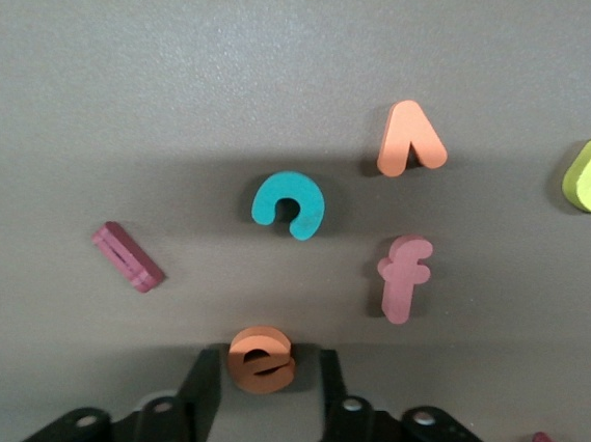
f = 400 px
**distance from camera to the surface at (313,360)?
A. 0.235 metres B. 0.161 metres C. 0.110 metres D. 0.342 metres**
B.

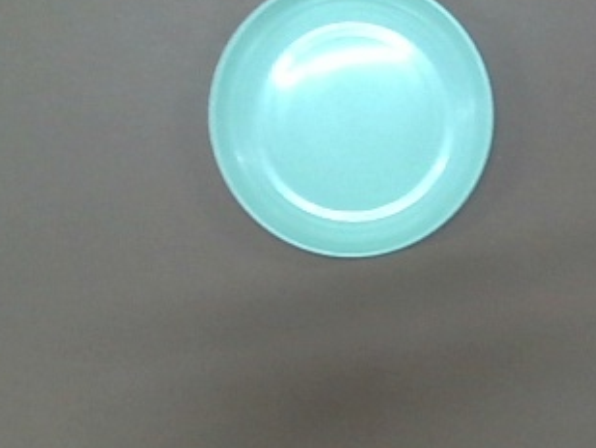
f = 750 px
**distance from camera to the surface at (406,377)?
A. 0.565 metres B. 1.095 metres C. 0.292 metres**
A.

